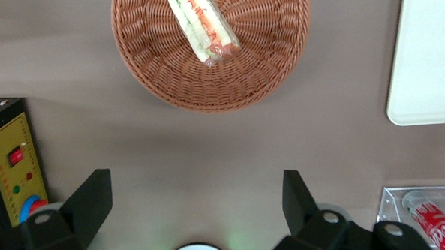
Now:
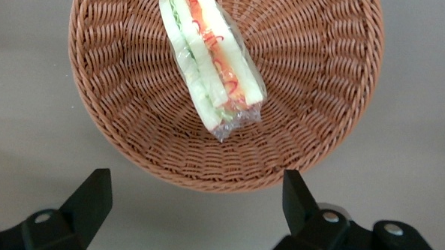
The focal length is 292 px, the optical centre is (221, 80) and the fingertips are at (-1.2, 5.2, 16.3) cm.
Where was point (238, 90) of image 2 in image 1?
[216, 38]
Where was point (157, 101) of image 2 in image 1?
[170, 58]
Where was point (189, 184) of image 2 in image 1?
[196, 109]
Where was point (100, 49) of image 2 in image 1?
[130, 26]
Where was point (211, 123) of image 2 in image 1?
[203, 58]
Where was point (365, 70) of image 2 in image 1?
[299, 22]
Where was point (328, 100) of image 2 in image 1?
[282, 45]
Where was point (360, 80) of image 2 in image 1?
[298, 29]
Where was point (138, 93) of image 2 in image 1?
[157, 54]
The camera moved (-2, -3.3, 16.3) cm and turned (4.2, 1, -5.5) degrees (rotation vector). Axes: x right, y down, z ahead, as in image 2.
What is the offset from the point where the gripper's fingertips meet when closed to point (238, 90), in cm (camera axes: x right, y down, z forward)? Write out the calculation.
In image 1: (216, 38)
Lens distortion: small
Without the rotation = (216, 38) rotated by (-4.2, -1, 5.5) degrees = (214, 59)
Parallax in y = 59 − 90 = -31 px
Pixels from centre = 59 − 80 = -21 px
Depth = (focal length × move down − pixels from centre × move ahead) ÷ parallax = (292 × (-3.3) − (-21) × 16.3) ÷ (-31) = (-963.6 − (-342.3)) ÷ (-31) = -621.3 ÷ (-31) = 20.0 cm
Right of the camera = (x − centre x) × depth ÷ focal length = (238 − 221) × 20.0 ÷ 292 = 1.2 cm
Down from the camera = (y − centre y) × depth ÷ focal length = (90 − 80) × 20.0 ÷ 292 = 0.7 cm
From the fingertips = (right, down, depth) − fingertips = (1.2, 0.7, 20.0) − (-1.2, 5.2, 16.3) = (2.4, -4.5, 3.7) cm
Is that point where the fingertips would close? no
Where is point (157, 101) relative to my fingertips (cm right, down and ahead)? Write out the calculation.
In image 1: (170, 58)
Lens distortion: small
Without the rotation = (170, 58) rotated by (-4.2, -1, 5.5) degrees = (166, 74)
Parallax in y = 74 − 101 = -27 px
Pixels from centre = 74 − 80 = -6 px
Depth = (focal length × move down − pixels from centre × move ahead) ÷ parallax = (292 × (-3.3) − (-6) × 16.3) ÷ (-27) = (-963.6 − (-97.8)) ÷ (-27) = -865.8 ÷ (-27) = 32.1 cm
Right of the camera = (x − centre x) × depth ÷ focal length = (157 − 221) × 32.1 ÷ 292 = -7.0 cm
Down from the camera = (y − centre y) × depth ÷ focal length = (101 − 80) × 32.1 ÷ 292 = 2.3 cm
From the fingertips = (right, down, depth) − fingertips = (-7.0, 2.3, 32.1) − (-1.2, 5.2, 16.3) = (-5.8, -2.9, 15.8) cm
Is that point where the fingertips would close? no
